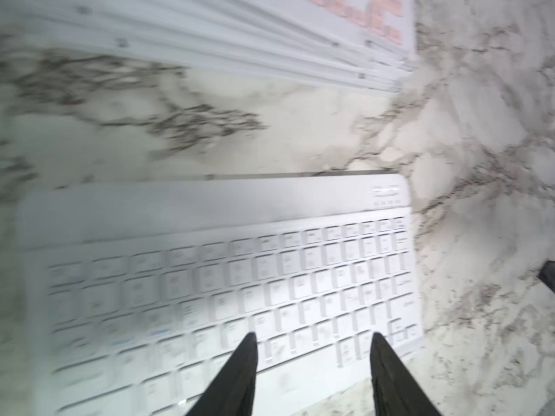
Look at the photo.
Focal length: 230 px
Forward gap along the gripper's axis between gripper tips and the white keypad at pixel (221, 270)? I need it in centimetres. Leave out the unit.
4.9
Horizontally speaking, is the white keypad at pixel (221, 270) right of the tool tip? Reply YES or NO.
NO.
